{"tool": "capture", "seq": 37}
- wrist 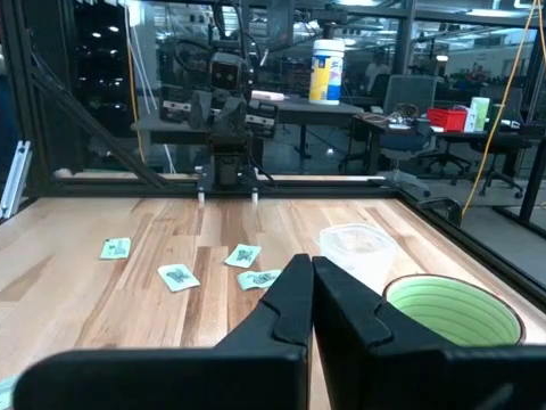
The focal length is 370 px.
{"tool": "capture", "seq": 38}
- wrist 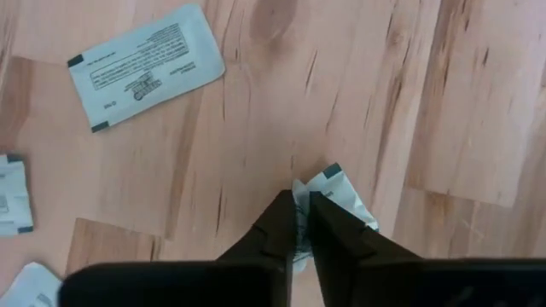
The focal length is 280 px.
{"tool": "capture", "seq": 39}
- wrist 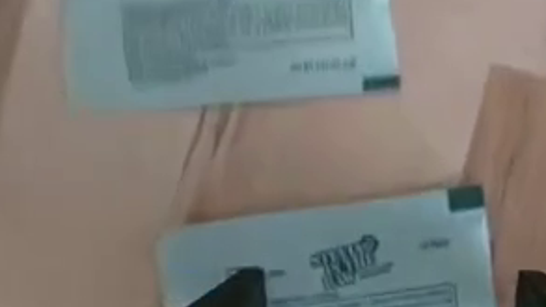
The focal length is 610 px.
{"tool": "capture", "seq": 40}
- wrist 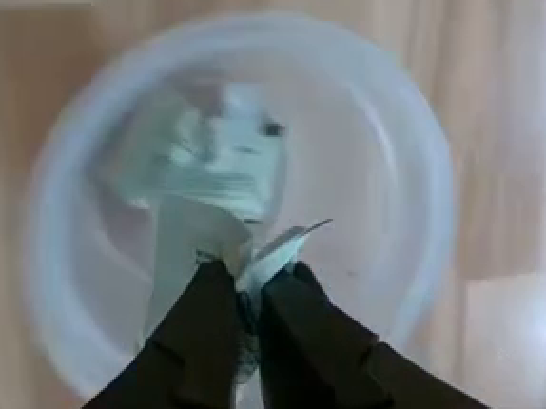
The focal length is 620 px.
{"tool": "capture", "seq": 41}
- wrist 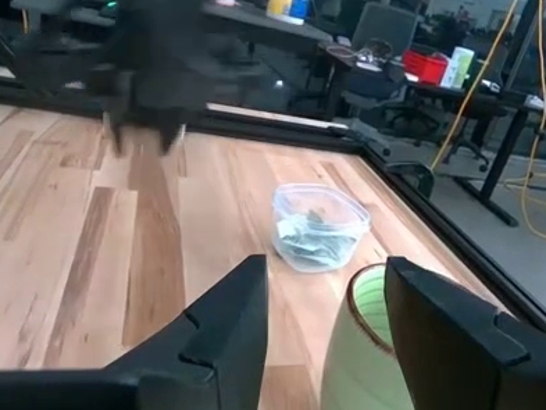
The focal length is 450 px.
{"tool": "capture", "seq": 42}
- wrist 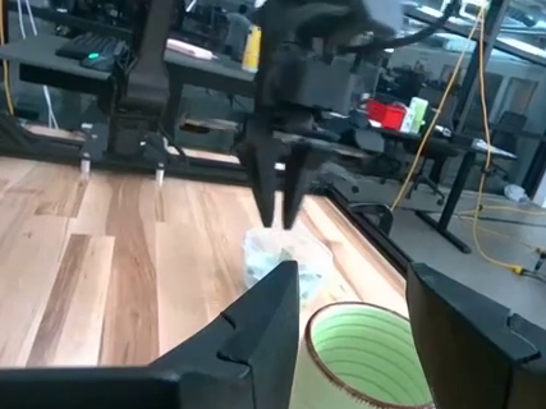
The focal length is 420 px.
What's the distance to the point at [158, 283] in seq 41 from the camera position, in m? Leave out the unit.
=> 0.36
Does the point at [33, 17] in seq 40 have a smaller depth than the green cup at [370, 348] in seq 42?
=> yes
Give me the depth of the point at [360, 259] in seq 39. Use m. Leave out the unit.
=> 0.11
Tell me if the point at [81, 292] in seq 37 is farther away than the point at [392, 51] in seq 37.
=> no
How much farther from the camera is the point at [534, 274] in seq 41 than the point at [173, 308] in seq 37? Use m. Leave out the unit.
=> 2.09
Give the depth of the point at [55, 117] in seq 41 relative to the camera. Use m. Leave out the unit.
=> 0.62
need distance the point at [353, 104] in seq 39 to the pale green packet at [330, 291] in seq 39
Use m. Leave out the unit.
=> 0.03
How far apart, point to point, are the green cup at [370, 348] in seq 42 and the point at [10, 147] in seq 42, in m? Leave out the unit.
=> 0.60
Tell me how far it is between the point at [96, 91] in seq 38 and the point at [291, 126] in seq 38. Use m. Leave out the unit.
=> 0.08
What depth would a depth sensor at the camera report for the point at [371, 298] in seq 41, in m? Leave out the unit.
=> 0.25
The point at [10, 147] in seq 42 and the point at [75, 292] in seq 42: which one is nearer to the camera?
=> point at [75, 292] in seq 42
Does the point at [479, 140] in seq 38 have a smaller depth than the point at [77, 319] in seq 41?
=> yes
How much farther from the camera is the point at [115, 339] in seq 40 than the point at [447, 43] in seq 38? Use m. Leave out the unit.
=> 0.08
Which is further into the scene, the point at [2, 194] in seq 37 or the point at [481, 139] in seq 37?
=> point at [481, 139] in seq 37
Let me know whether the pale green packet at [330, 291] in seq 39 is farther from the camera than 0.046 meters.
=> yes
